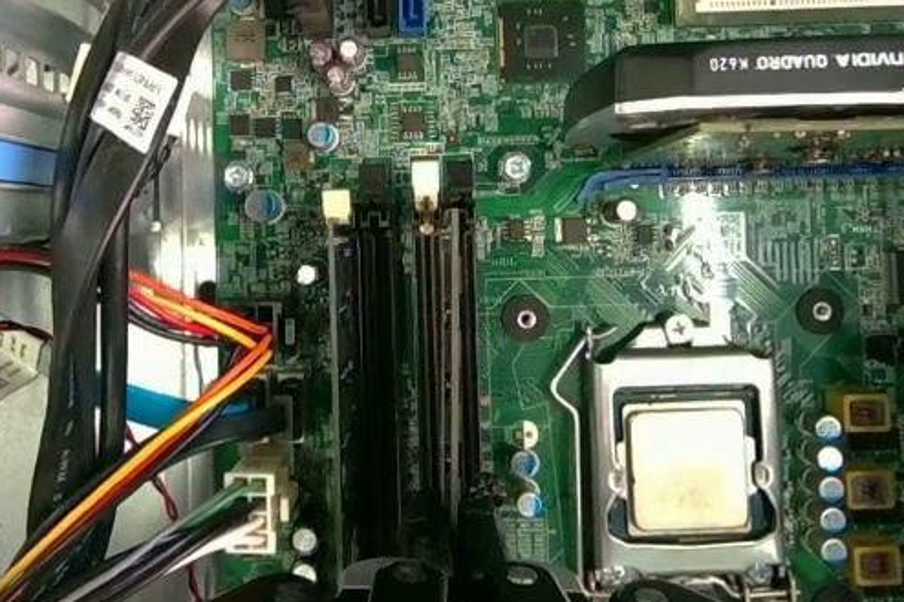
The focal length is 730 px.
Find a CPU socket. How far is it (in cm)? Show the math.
Position in the image: (685, 436)
Endpoints: (680, 342), (686, 572)
Size in pixels = sqrt((686 - 680)^2 + (572 - 342)^2) = 230 px
Real size ≈ 5.6 cm
Distance = focal length * real size / size in pixels = 730 * 5.6 / 230 = 17.8 cm
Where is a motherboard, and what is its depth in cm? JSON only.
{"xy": [599, 229], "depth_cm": 18.6}
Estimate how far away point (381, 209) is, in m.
0.175
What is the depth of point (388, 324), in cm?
17.3
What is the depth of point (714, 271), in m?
0.185
